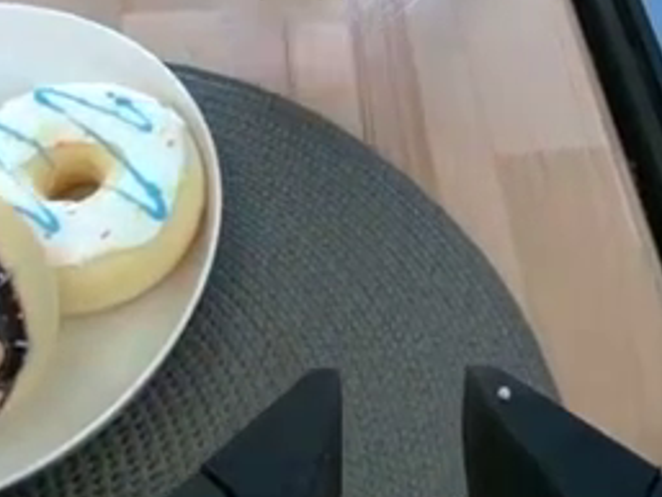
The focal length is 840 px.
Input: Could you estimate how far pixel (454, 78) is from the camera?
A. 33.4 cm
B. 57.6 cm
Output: A.
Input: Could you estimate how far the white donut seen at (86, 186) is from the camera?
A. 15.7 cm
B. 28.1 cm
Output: B.
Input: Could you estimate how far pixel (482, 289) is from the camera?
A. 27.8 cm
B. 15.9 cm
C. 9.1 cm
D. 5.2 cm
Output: A.
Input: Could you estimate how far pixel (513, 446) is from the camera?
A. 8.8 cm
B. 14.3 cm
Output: A.
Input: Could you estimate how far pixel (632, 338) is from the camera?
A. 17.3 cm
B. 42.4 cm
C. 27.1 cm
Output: C.
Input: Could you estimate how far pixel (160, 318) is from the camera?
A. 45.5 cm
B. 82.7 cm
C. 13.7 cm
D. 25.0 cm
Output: D.
